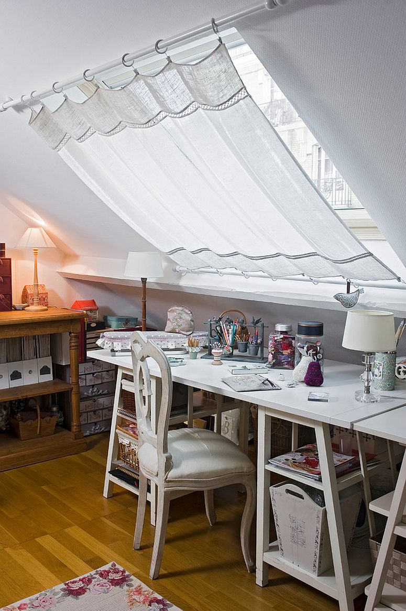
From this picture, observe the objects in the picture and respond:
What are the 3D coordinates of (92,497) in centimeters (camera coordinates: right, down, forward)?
(-55, 96, 307)

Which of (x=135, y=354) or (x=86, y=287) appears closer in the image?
(x=135, y=354)

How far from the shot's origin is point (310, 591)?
2.26m

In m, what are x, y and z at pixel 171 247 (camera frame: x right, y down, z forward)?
(-0.17, -0.31, 3.25)

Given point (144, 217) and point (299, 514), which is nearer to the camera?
point (299, 514)

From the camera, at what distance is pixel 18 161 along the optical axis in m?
3.37

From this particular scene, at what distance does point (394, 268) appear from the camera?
2492 mm

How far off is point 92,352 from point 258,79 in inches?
60.7

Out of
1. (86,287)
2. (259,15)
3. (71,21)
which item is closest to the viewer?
(259,15)

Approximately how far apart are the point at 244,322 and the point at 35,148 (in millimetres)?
1384

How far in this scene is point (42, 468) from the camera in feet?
11.4

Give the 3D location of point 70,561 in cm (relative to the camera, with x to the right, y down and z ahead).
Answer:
(-53, 103, 247)

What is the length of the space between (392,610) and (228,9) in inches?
74.4

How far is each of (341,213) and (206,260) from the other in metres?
0.81

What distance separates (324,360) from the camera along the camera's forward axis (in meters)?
2.77

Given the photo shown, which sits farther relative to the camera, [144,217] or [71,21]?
[144,217]

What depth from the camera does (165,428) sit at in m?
2.27

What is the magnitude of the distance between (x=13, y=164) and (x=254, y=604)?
8.39ft

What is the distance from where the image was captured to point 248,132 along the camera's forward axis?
2197 millimetres

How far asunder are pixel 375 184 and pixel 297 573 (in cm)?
139

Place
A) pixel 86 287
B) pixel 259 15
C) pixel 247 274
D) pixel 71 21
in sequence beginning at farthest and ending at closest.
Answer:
pixel 86 287, pixel 247 274, pixel 71 21, pixel 259 15

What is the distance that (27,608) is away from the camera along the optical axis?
84.8 inches

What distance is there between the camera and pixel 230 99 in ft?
6.89
